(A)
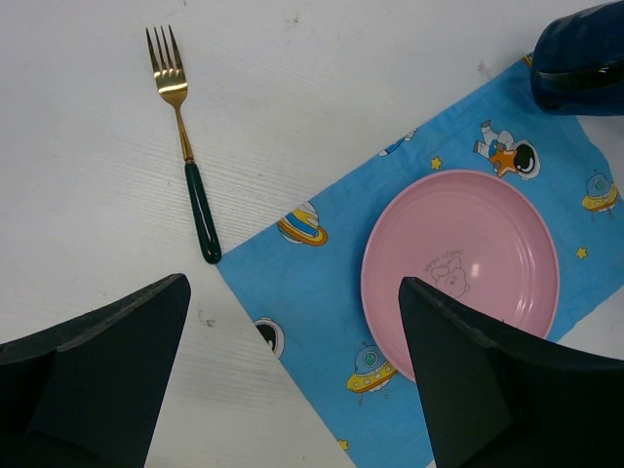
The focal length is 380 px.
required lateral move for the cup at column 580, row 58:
right
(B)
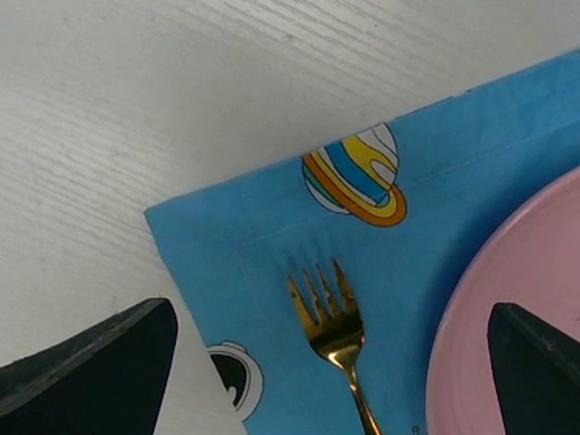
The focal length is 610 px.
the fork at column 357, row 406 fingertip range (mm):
126
